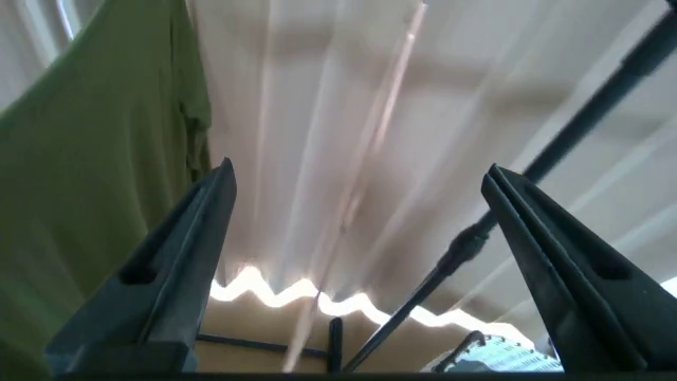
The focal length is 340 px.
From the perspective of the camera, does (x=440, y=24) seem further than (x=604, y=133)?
No

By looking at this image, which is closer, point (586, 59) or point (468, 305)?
point (586, 59)

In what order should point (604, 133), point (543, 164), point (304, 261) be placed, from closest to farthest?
point (543, 164)
point (604, 133)
point (304, 261)

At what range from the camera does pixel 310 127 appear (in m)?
0.580

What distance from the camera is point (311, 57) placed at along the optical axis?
48.0cm

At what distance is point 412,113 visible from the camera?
554mm

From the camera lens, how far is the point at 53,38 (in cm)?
45.6

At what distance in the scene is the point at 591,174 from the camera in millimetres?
657

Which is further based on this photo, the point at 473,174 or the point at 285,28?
the point at 473,174

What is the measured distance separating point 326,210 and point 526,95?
43.7 cm

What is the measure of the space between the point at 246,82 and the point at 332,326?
87.4 cm

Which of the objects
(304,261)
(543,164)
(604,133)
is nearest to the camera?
(543,164)

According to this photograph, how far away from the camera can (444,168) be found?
2.125 ft

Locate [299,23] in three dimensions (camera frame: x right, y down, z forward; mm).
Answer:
(-49, -217, 442)

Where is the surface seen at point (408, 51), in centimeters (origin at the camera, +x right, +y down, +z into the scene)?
(9.8, -19.3, 47.2)

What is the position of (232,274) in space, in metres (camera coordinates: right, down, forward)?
(-0.324, 0.254, 1.056)

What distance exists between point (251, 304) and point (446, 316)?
0.685 meters

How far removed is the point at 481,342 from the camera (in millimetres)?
730

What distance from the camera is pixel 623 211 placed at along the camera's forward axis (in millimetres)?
741

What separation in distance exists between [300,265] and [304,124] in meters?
0.515

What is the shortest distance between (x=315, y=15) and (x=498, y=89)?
29.0cm

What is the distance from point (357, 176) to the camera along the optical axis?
2.211 feet

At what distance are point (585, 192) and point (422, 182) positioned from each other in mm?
340
